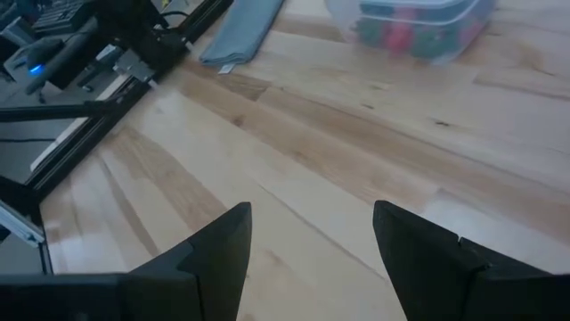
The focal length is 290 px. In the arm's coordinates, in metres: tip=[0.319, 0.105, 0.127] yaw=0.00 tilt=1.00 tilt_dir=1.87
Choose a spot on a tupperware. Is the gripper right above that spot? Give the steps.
Tupperware: at (428, 29)
Going straight down, the gripper lands at: (380, 283)
Offset right in the picture ≈ 0.088 m
Offset up in the picture ≈ 0.208 m
Picture right, in the arm's axes = (cos(yaw), sin(yaw)) = (cos(0.00), sin(0.00)) = (1.000, 0.000)
Picture up, in the arm's axes = (-sin(yaw), cos(yaw)) = (0.000, 1.000)
Move = offset right × picture right + offset up × picture up = 0.088 × (1.000, 0.000) + 0.208 × (0.000, 1.000) = (0.088, 0.208) m
New position = tip + move = (0.319, 0.105) + (0.088, 0.208) = (0.407, 0.313) m
Distance to move = √(0.088² + 0.208²) = 0.226 m
Lined up (within 0.02 m)? 0.226 ≥ 0.02, so no
